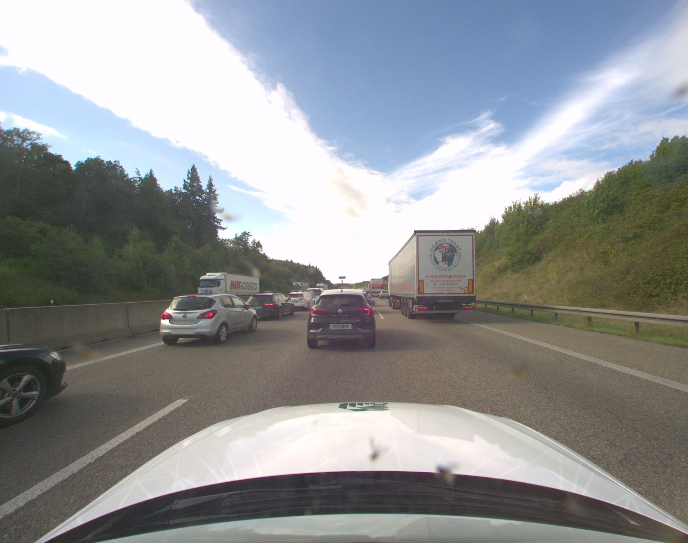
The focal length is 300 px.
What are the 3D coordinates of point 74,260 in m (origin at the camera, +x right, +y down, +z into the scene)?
(-28.82, -1.05, 34.12)

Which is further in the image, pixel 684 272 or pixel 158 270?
pixel 158 270

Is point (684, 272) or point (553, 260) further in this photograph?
point (553, 260)

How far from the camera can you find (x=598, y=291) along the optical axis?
1575cm

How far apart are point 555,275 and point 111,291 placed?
46.1m

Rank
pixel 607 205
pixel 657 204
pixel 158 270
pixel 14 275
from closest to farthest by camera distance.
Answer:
pixel 657 204, pixel 607 205, pixel 14 275, pixel 158 270

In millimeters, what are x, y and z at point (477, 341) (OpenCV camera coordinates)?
(3810, 1975, 8274)

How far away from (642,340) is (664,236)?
11.1 metres

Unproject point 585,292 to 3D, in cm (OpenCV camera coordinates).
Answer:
(1407, 123, 1675)

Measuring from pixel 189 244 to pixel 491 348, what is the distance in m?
85.1

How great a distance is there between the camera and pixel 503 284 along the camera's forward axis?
28.1 meters

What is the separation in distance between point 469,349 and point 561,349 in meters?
2.15

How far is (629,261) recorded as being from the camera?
14721 millimetres

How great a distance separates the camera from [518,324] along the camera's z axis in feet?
39.8

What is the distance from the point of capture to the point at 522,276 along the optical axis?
27.7m

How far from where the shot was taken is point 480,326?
11769 mm

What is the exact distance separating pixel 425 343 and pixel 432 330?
2.74 metres

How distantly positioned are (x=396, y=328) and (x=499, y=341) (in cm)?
397

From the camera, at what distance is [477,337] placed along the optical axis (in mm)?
9003

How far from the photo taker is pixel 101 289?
35688mm

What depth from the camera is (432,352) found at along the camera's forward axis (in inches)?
278

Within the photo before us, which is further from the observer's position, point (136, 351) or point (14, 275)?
point (14, 275)

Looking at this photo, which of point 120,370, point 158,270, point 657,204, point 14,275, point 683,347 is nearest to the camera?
point 120,370
